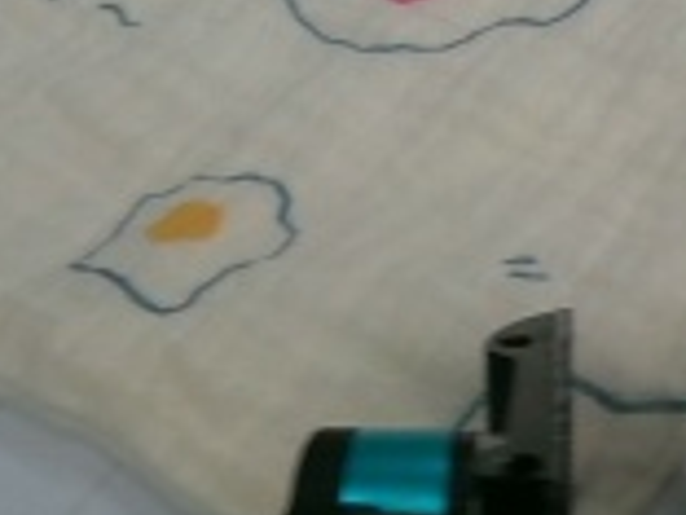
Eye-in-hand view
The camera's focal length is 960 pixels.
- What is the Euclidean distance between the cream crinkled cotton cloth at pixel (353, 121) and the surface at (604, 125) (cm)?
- About 3.8 cm apart.
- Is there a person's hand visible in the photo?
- No, there isn't.
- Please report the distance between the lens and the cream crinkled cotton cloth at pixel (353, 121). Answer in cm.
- Close to 15.0 cm.
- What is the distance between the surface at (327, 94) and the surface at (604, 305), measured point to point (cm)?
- Around 5.7 cm, point to point.
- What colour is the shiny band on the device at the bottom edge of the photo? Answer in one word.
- Teal
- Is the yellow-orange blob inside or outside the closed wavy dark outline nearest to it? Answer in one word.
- Inside
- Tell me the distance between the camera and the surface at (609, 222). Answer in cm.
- 12.8 cm or so.
